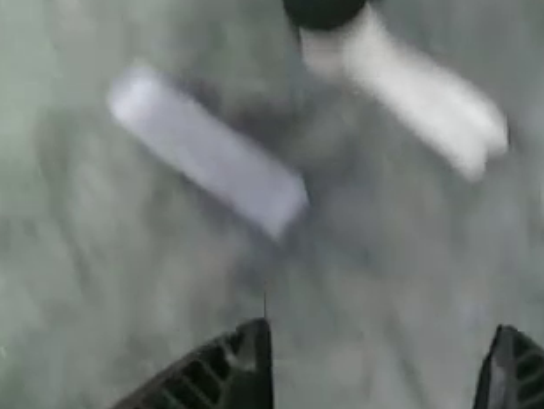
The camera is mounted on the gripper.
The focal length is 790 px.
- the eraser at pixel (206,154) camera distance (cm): 22.0
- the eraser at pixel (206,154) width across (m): 0.019
